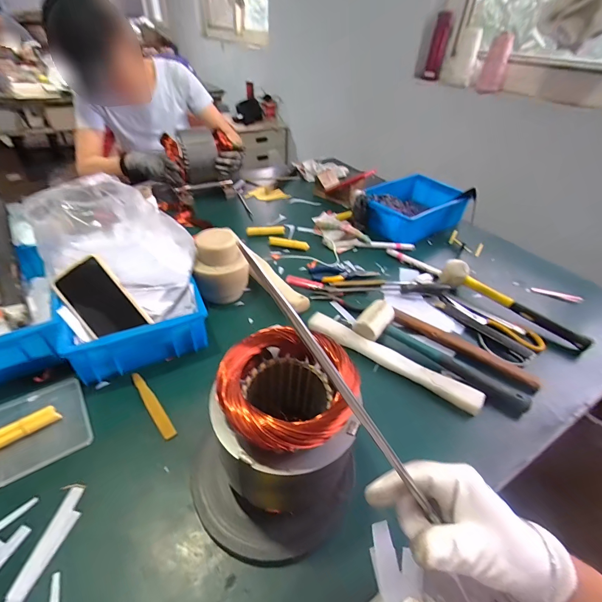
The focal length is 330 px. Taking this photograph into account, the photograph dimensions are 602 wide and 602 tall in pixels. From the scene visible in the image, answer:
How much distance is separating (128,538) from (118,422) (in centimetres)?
14.8

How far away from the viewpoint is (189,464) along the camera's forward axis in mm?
406

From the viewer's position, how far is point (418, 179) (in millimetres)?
1072

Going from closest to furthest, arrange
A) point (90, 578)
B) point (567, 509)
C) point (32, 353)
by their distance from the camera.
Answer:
point (90, 578) < point (32, 353) < point (567, 509)

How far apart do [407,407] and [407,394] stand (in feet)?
0.067

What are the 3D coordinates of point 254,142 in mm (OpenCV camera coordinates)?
(-371, -1251, 2576)

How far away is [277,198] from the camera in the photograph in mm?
1063

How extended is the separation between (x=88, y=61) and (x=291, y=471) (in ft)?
4.048

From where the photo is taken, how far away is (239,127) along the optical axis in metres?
2.545

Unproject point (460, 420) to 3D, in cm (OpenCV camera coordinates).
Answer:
(24.5, 18.3, 49.9)

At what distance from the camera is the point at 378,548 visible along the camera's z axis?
0.235m

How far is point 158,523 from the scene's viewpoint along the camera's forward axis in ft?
1.176

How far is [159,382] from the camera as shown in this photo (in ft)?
1.631

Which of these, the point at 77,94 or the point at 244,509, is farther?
the point at 77,94

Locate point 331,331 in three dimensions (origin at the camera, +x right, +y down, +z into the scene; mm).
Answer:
(55, 55, 579)

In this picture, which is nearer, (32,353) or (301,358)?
(301,358)

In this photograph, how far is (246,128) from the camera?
8.208ft

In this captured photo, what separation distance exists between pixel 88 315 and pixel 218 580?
0.403 meters

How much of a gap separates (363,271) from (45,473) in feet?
2.078

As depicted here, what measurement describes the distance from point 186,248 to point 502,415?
58.7cm

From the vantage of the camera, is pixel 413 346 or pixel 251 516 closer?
pixel 251 516

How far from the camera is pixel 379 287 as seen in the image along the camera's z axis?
70.6 centimetres

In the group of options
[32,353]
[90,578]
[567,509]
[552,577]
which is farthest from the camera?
[567,509]
